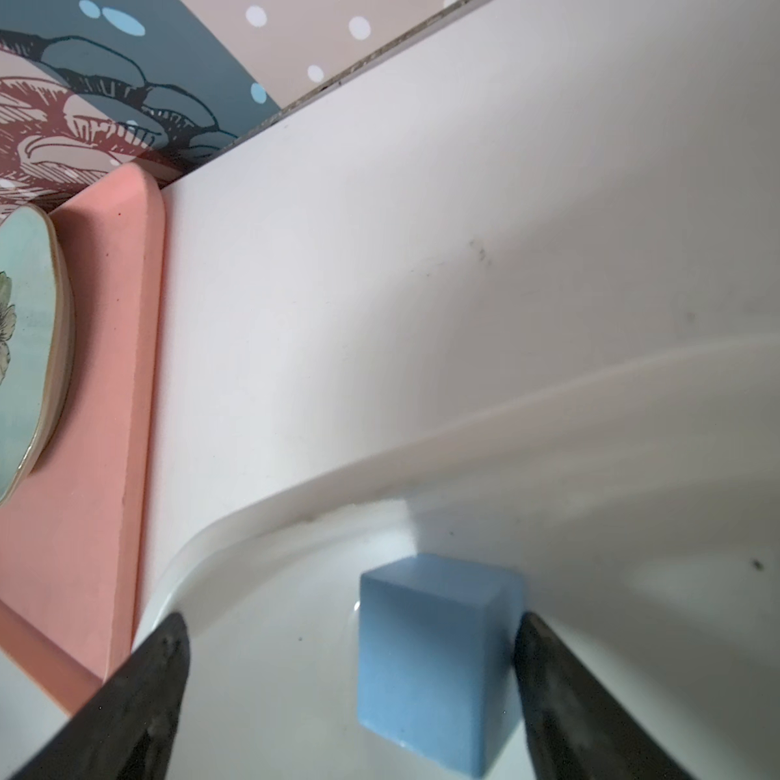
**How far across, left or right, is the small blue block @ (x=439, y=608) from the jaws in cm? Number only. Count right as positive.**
+1.7

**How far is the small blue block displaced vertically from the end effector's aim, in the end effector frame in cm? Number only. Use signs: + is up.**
+1.0

